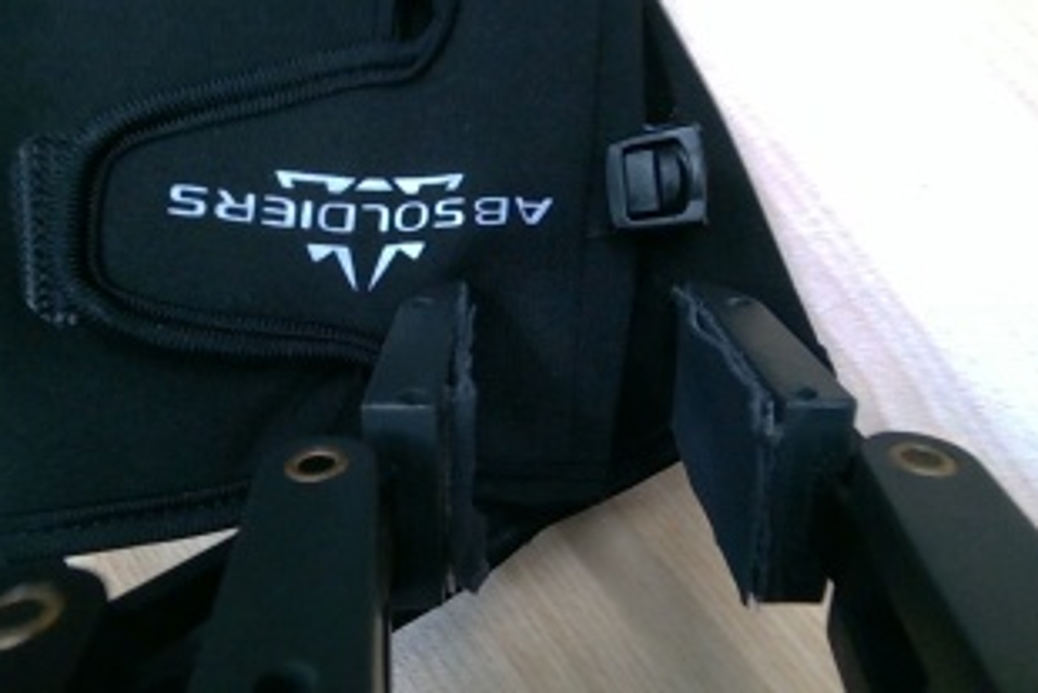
Suppose a coordinate system puts the white logo @ (333, 205) at a lower x than the small black clip @ (657, 182). Toward which image side, left or right, does x increase?
Right.
Which way does the white logo @ (333, 205) slide in the picture if it's pulled toward the small black clip @ (657, 182), right or left?
Right.
